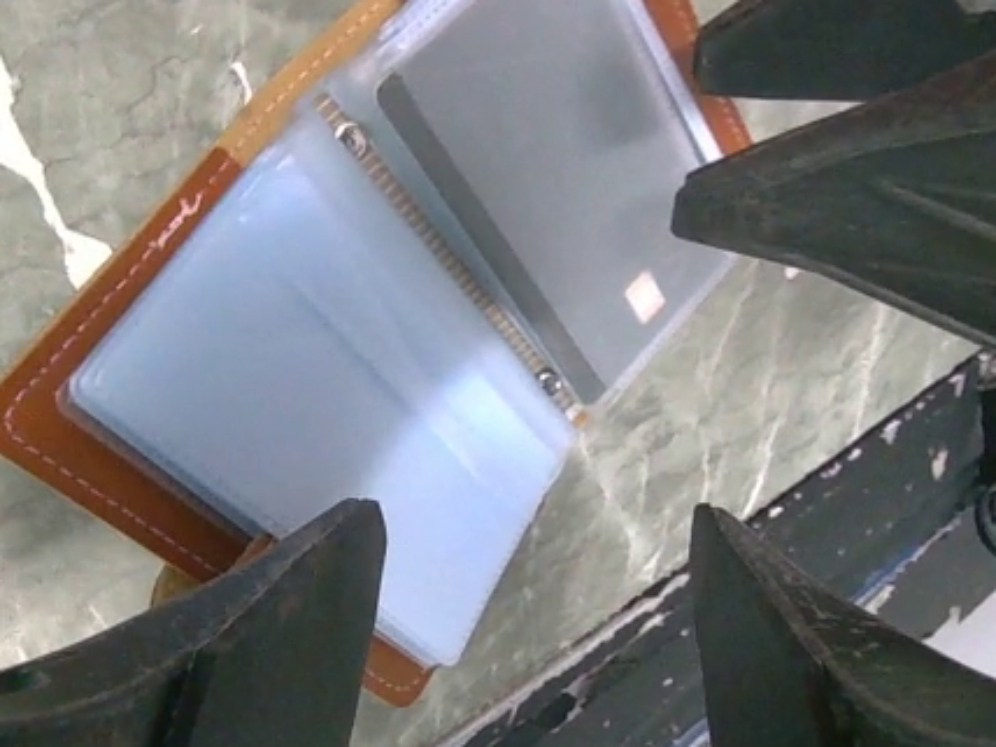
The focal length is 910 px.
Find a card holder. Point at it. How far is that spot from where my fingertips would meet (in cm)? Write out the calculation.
Where the fingertips would meet: pixel (577, 530), depth ≈ 14.9 cm
Card holder: pixel (522, 294), depth ≈ 18.9 cm
Forward = object depth - fingertip depth = 18.9 - 14.9 = 4.0 cm
Right of the fingertips ≈ -1.1 cm
Down from the fingertips ≈ -4.4 cm
Total distance = sqrt(forward^2 + right^2 + down^2) = sqrt(4.0^2 + (-1.1)^2 + (-4.4)^2) = 6.0 cm
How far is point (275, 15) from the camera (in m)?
0.155
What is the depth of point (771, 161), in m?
0.149
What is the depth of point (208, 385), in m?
0.148
